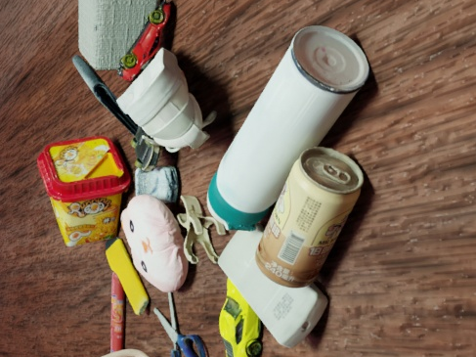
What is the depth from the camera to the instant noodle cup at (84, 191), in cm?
126.0
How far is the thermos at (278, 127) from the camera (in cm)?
78.8
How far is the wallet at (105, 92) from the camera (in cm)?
114.8
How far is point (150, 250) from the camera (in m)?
1.062
